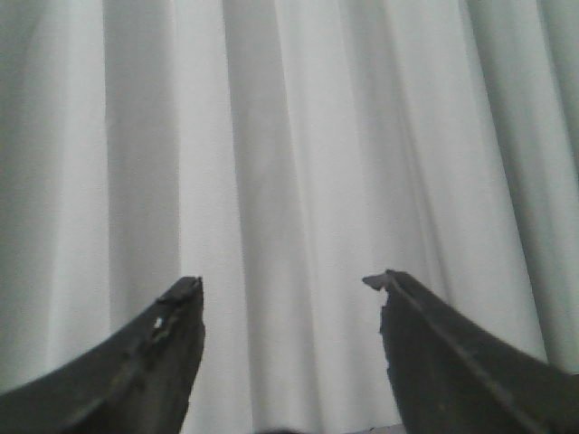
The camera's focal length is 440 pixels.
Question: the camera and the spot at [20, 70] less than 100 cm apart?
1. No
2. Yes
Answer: 2

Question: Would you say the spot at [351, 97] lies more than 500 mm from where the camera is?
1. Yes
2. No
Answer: 1

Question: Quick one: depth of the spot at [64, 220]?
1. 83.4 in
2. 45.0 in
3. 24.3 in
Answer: 3

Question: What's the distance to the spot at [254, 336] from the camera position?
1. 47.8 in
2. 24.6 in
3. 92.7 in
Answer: 2

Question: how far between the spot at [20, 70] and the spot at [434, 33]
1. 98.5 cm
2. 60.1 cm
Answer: 2

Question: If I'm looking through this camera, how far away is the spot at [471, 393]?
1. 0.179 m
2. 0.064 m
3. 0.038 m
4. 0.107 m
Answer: 2

